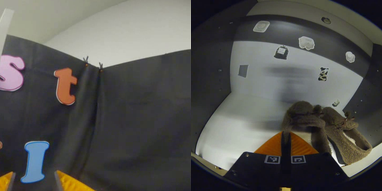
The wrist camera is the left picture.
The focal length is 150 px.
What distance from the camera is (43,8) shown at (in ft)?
4.932

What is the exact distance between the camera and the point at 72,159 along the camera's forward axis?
82.2 cm

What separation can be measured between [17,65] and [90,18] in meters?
1.570

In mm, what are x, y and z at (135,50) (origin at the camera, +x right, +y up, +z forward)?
(411, 461, 1276)

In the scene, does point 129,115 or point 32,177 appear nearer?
point 32,177

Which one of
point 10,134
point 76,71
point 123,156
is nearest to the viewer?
point 10,134

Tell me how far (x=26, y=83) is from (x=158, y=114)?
77.6 centimetres

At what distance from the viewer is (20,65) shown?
0.706m

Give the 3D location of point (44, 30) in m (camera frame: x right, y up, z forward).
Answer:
(-0.674, 1.161, 1.944)

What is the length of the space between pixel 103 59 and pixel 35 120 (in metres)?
1.003

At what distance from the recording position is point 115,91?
3.251 feet

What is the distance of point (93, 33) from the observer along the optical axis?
165.6 centimetres

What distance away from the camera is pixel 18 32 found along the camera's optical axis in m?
1.812

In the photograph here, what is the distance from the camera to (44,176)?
0.712 metres

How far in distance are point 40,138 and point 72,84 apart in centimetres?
43.3

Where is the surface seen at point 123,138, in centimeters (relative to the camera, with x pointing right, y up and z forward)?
(18.3, -27.7, 83.7)

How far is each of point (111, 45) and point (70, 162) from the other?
4.196 feet

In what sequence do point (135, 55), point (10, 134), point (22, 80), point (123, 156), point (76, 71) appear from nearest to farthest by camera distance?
point (10, 134)
point (22, 80)
point (123, 156)
point (76, 71)
point (135, 55)

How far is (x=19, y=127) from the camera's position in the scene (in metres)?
0.640

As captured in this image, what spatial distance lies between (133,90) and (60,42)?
1.507 metres

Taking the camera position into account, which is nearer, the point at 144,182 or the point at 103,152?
the point at 144,182

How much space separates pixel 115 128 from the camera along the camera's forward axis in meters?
0.885

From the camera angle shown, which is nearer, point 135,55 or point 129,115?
point 129,115
